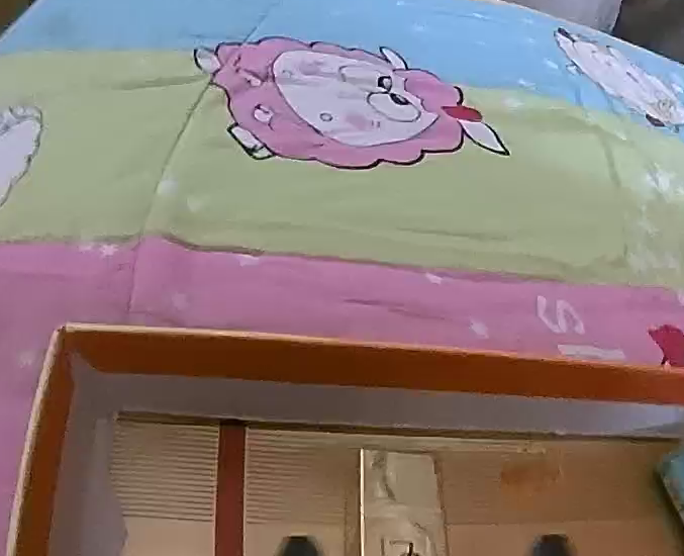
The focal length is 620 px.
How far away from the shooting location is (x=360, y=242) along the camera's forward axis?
0.652 ft

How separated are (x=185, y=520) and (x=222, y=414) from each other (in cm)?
2.6

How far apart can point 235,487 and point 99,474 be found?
0.105 ft

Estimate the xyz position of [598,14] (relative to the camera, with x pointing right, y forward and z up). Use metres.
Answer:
(0.502, 1.134, 0.571)

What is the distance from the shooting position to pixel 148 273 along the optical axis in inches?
6.88

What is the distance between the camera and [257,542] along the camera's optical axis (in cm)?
12.4

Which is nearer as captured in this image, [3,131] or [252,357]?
[252,357]

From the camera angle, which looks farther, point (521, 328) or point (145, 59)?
point (145, 59)

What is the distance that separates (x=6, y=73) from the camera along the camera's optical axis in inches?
9.57

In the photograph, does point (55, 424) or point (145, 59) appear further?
point (145, 59)

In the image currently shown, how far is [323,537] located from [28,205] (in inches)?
5.61

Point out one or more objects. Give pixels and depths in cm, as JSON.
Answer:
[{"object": "striped quilt", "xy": [335, 210], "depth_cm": 20.8}]

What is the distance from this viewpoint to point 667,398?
0.476ft

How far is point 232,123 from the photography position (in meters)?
0.233

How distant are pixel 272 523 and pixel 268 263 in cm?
8.2

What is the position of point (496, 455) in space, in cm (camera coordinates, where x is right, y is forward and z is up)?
(3.9, 14.8, -4.4)

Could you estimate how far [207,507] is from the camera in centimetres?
12.8

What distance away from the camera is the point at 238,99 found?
0.246m
